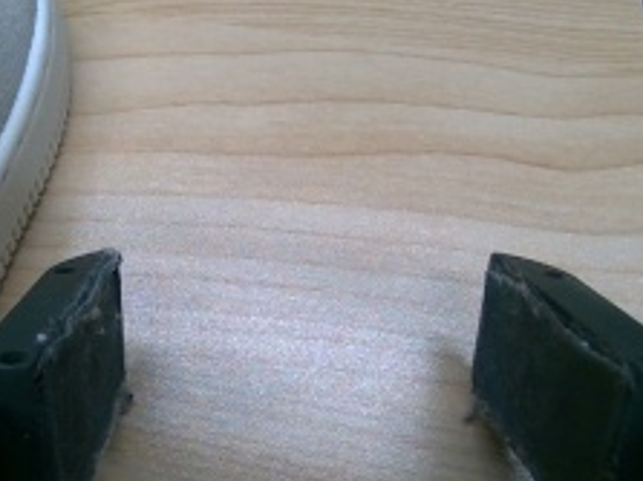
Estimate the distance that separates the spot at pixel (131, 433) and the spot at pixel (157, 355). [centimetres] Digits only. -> 1.4
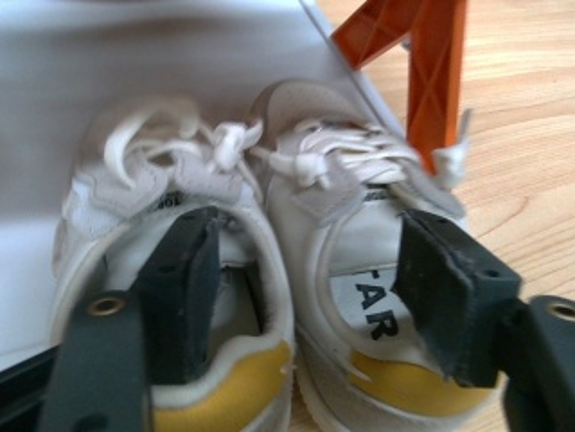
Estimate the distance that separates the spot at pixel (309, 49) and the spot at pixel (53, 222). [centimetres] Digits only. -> 19.1
